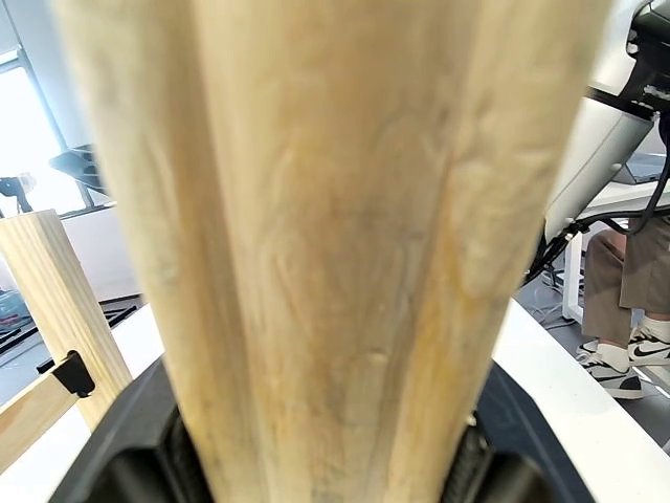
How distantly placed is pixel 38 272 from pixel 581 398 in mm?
423

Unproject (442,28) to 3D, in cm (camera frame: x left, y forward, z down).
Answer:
(-1.5, 4.3, -3.3)

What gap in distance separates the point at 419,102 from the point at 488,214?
1.9 centimetres

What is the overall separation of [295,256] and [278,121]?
0.02m

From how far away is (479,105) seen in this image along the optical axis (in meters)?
0.05

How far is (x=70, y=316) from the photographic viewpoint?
0.21 metres

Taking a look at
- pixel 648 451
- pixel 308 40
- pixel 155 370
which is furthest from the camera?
pixel 648 451

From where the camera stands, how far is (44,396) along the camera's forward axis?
0.602 ft

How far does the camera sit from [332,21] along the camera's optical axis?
4.0 cm

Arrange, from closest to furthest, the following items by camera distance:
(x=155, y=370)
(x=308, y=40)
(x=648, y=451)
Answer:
(x=308, y=40) < (x=155, y=370) < (x=648, y=451)

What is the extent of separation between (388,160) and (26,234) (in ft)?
0.84

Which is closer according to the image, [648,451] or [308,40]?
[308,40]

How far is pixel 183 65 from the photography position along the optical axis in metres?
0.04

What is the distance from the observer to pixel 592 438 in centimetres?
24.1

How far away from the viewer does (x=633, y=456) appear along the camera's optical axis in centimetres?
22.3

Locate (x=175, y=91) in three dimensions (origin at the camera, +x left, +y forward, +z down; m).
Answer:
(0.022, 0.044, -0.025)

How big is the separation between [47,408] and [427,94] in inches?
9.82

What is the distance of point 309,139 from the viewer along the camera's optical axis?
46mm

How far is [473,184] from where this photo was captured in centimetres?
4.7

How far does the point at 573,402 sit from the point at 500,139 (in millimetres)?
316

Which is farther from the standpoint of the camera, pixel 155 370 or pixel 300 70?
pixel 155 370

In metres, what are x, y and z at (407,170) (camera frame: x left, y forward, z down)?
(-0.011, 0.046, -0.015)

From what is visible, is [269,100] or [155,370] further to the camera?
[155,370]
